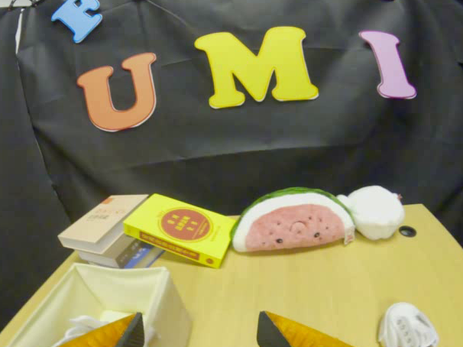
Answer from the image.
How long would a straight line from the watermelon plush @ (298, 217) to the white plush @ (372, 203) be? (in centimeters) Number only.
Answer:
20.7
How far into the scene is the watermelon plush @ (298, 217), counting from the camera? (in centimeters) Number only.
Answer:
52.8
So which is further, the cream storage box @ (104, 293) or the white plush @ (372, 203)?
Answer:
white plush
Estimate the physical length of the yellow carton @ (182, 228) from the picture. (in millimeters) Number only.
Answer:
267
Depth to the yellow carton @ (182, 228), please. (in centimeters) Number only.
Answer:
61.1
